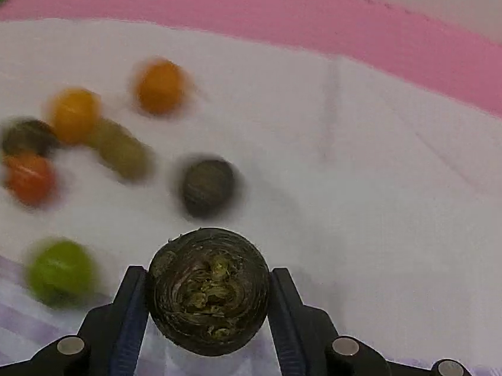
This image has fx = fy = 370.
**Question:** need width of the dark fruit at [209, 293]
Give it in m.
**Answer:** Around 0.036 m, I'd say.

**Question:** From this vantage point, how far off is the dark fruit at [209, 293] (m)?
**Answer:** Around 0.099 m.

